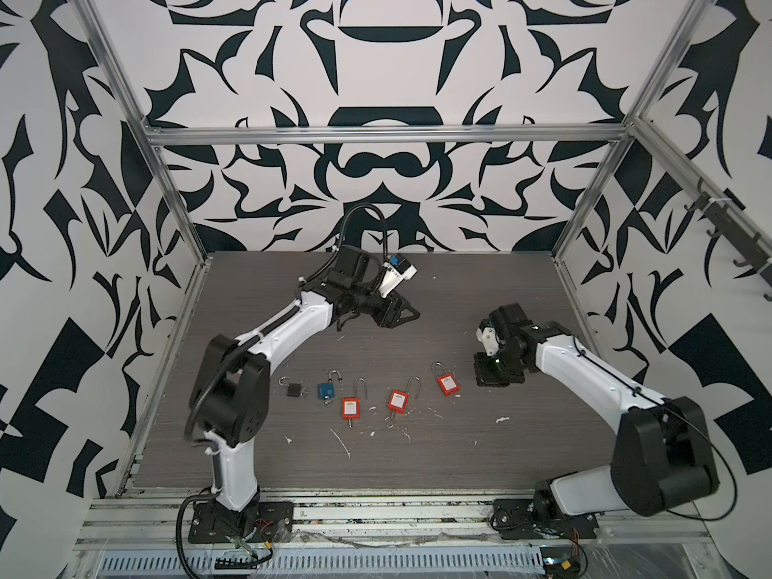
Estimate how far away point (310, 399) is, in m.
0.923
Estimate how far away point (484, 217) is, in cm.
119.9
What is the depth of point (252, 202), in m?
1.141
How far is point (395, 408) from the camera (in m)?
0.903
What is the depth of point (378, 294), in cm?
78.1
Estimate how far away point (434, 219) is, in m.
1.202
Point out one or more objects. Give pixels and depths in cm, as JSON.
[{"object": "blue padlock", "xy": [328, 390], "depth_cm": 92.7}, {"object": "small black padlock", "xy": [292, 389], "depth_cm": 94.0}]
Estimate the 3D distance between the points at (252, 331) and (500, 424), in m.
0.644
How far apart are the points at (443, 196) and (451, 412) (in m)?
0.615
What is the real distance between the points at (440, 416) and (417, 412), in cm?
5.6
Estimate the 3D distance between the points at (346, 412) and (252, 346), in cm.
43.1
